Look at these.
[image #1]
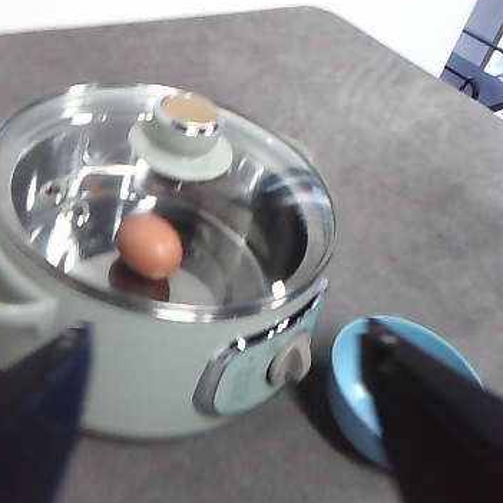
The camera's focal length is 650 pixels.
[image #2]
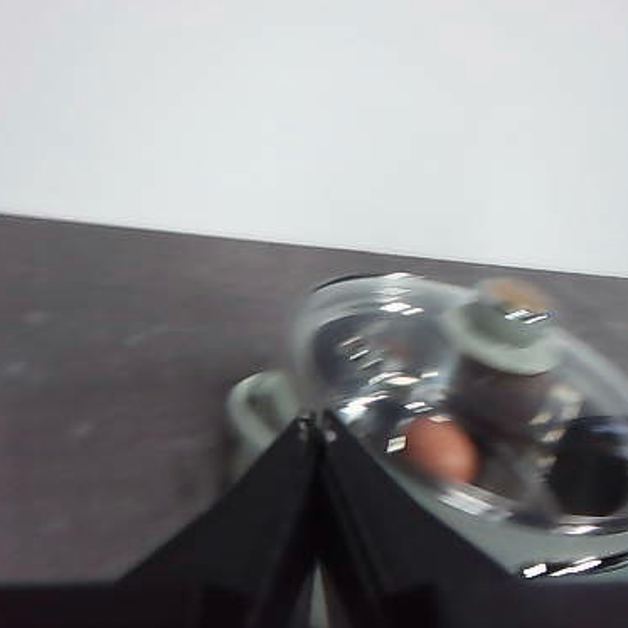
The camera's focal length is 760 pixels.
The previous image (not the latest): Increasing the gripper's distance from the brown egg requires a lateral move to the right.
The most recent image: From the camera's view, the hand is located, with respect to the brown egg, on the left.
